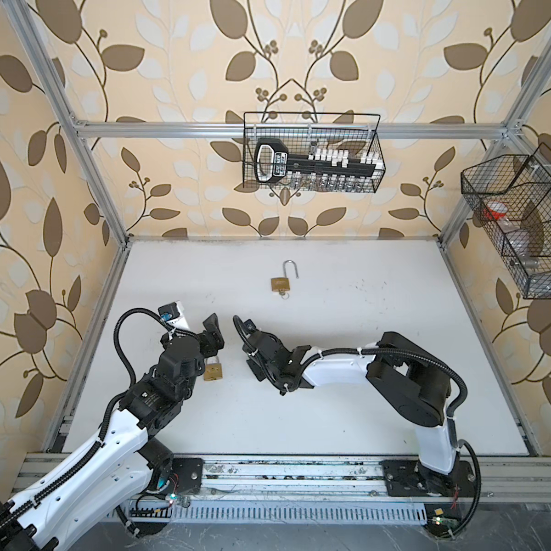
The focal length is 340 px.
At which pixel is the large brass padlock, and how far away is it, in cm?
(278, 283), 108.4 cm
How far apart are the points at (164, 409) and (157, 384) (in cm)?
5.5
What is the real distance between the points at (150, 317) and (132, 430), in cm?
21.1
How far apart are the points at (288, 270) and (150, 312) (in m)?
0.56
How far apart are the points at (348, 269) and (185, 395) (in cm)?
70.4
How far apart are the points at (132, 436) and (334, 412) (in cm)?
51.1
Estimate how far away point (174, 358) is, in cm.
56.5
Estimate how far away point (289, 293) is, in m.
1.07
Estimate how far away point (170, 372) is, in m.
0.57
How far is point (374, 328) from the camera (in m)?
0.99
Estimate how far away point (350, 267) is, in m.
1.14
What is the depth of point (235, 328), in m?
0.71
